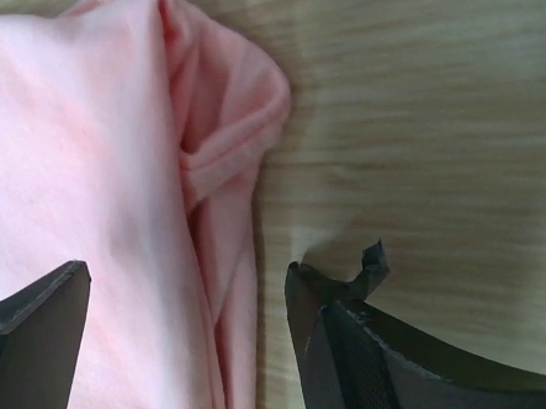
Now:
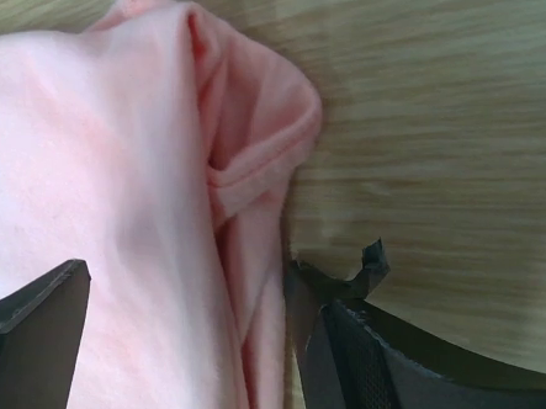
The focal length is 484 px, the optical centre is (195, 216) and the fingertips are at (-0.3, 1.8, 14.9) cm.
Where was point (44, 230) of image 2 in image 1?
[22, 215]
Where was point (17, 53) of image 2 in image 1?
out of view
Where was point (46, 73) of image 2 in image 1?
[21, 57]
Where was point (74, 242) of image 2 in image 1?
[51, 226]
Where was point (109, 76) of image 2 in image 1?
[83, 62]
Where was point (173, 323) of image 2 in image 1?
[148, 307]
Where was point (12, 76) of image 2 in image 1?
out of view
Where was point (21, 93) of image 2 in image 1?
out of view
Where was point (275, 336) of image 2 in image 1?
[247, 317]
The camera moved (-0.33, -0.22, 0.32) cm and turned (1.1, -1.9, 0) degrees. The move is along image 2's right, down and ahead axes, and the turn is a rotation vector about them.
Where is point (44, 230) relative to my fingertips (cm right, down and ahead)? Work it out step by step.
In image 1: (22, 215)
Lens distortion: small
With the camera's turn undone = (22, 215) rotated by (-1.1, 1.9, 0) degrees = (40, 224)
Disparity in y = 224 - 230 = -6 px, too small to triangulate
Estimated depth ≈ 19.0 cm
Right of the camera = (x - centre x) × depth / focal length = (44 - 195) × 19.0 / 484 = -5.9 cm
Down from the camera = (y - centre y) × depth / focal length = (230 - 216) × 19.0 / 484 = 0.5 cm
From the fingertips = (right, down, depth) - fingertips = (-5.9, 0.5, 19.0) - (-0.3, 1.8, 14.9) = (-5.6, -1.3, 4.1) cm
If I closed now, would that point be between the fingertips? no
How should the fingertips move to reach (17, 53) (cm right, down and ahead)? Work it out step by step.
In image 1: out of view, so can't triangulate
Estimated depth ≈ 16.1 cm
Right of the camera = (x - centre x) × depth / focal length = (17 - 195) × 16.1 / 484 = -5.9 cm
Down from the camera = (y - centre y) × depth / focal length = (53 - 216) × 16.1 / 484 = -5.4 cm
From the fingertips = (right, down, depth) - fingertips = (-5.9, -5.4, 16.1) - (-0.3, 1.8, 14.9) = (-5.6, -7.2, 1.2) cm
If I closed now, would that point be between the fingertips? no
